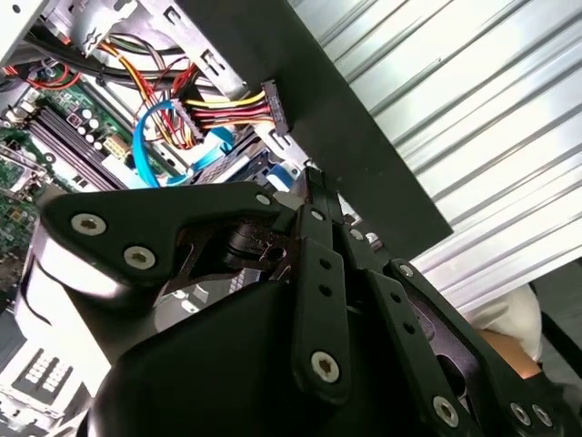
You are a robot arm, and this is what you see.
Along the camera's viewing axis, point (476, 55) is thirty-two centimetres out.
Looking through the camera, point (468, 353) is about ten centimetres away.
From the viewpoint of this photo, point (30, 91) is thirty-two centimetres away.
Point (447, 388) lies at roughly seven centimetres from the camera.
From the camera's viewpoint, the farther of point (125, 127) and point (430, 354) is point (125, 127).
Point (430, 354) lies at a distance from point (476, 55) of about thirty-two centimetres.
